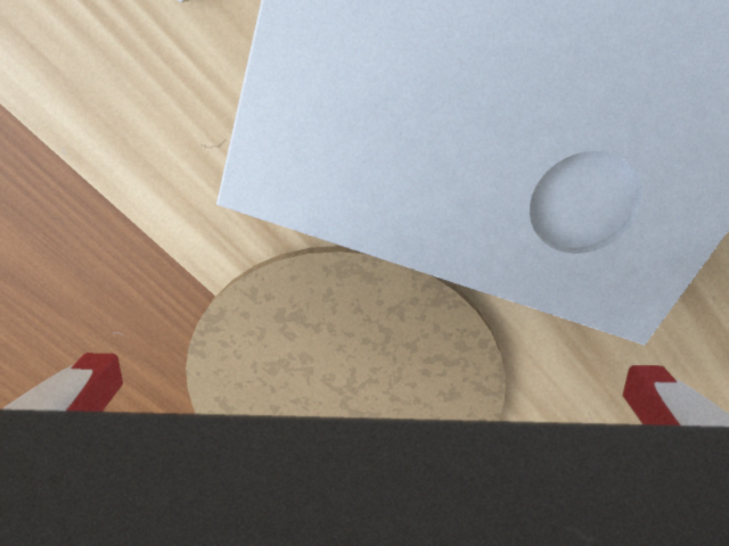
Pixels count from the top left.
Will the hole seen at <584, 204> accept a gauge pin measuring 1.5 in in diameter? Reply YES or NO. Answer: NO.
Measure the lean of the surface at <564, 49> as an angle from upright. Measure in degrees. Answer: About 90 degrees.
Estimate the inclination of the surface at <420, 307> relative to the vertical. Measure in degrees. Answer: About 90 degrees.
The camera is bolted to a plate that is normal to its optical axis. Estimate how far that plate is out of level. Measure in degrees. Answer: About 28 degrees.
